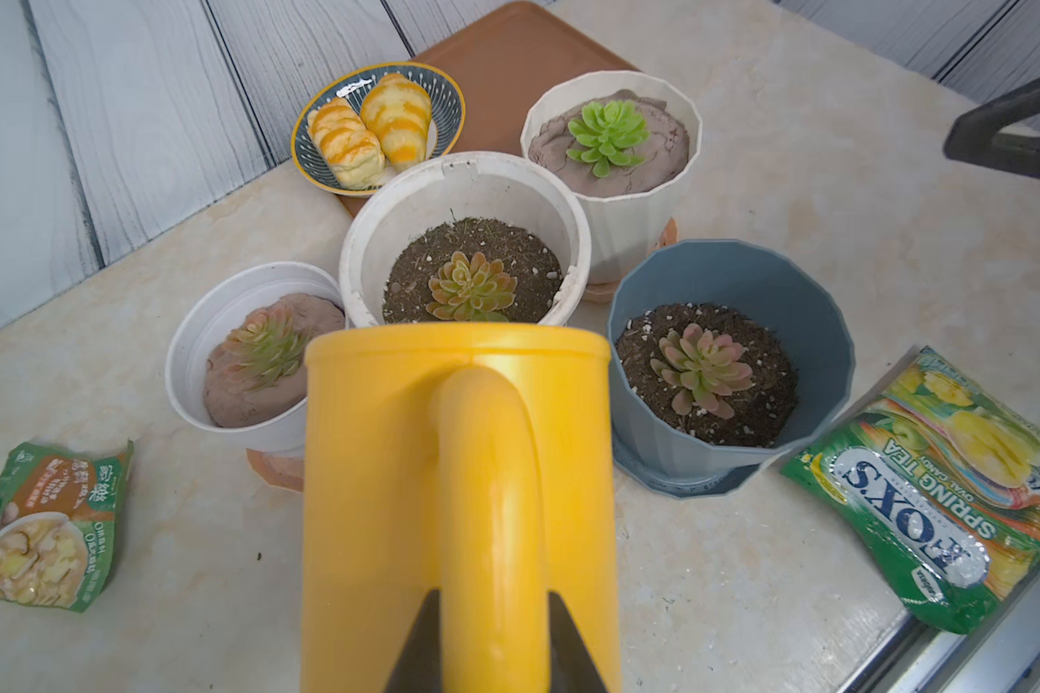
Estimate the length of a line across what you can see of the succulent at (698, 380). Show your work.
Real size ≈ 5.1 cm
Endpoints: (687, 414), (714, 336)
Size in the image = √((714 - 687)² + (414 - 336)²) = 83 px
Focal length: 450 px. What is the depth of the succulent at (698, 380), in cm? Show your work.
Distance = focal length · real size / size in the image = 450 · 5.1 / 83 = 27.7 cm
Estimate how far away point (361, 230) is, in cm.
32.2
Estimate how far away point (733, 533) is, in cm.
33.7
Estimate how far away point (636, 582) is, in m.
0.330
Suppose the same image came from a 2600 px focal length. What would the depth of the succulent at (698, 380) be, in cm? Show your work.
Distance = focal length · real size / size in the image = 2600 · 5.1 / 83 = 159.8 cm
